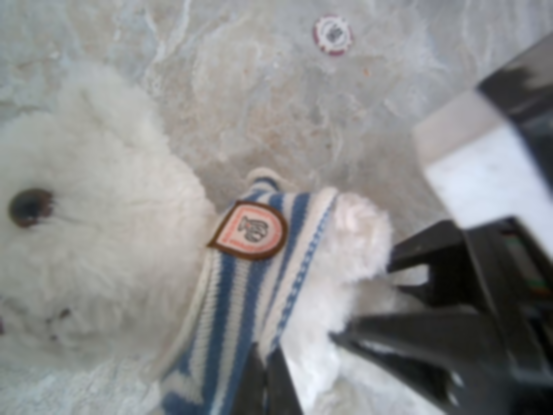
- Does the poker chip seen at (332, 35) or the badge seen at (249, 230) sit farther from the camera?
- the poker chip
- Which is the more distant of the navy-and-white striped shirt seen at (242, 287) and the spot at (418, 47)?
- the spot at (418, 47)
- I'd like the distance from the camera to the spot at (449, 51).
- around 0.274 m
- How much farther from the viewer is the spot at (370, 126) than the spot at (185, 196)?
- around 0.109 m
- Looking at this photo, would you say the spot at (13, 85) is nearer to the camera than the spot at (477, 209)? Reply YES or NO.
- NO
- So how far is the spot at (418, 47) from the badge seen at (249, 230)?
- around 0.283 m
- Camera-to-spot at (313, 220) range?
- around 0.111 m
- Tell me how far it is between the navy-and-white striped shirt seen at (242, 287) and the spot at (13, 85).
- around 0.254 m
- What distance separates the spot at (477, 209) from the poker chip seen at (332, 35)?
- around 0.240 m
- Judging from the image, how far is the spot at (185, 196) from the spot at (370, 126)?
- around 0.195 m
